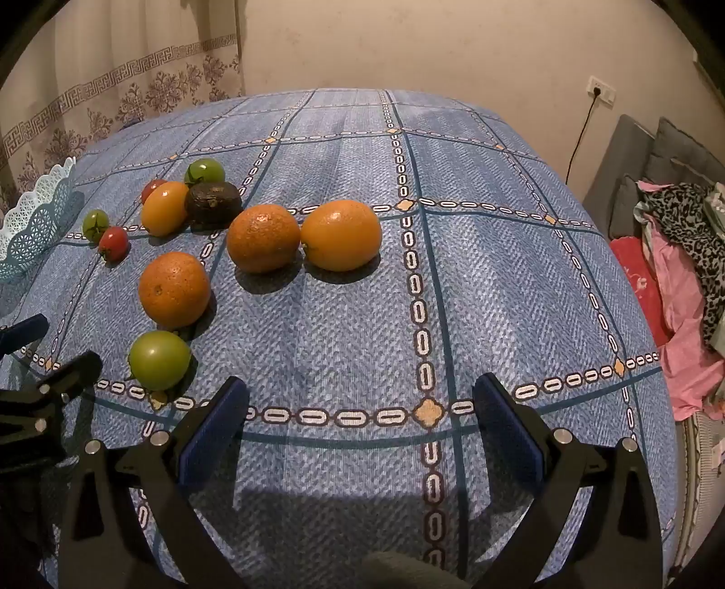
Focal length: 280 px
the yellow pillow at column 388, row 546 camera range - yellow pillow not found
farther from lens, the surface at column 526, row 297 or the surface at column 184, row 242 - the surface at column 184, row 242
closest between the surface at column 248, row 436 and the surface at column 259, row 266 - the surface at column 248, row 436
